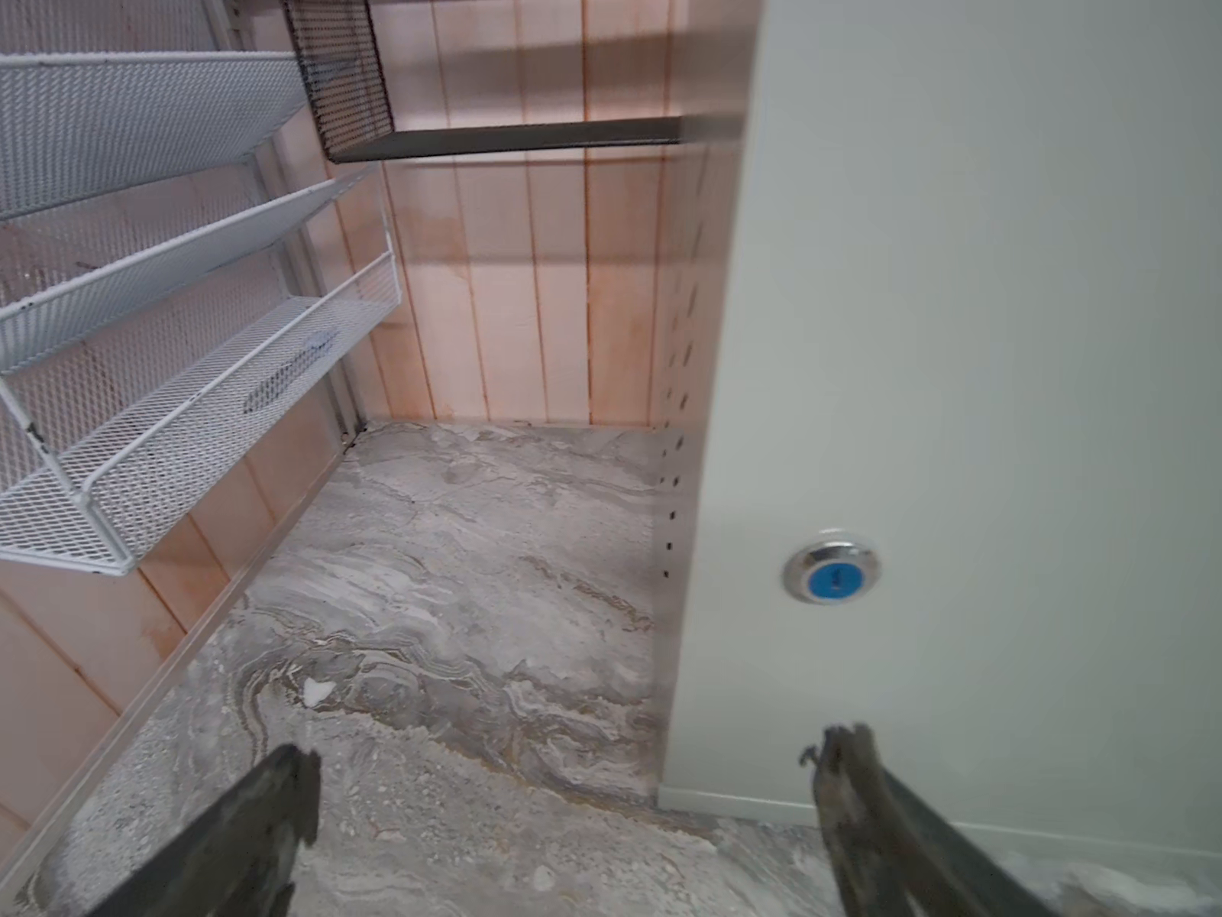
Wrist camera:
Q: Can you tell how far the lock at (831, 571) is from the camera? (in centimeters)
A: Approx. 15.8 centimeters
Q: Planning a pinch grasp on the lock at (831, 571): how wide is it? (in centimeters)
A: Approx. 2.6 centimeters
